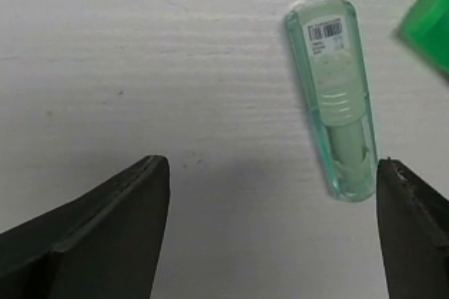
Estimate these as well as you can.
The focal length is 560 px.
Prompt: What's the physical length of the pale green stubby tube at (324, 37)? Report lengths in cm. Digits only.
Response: 8.5

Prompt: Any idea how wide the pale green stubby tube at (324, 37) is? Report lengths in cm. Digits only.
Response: 2.4

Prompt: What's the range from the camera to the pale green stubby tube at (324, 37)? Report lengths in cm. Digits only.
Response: 21.2

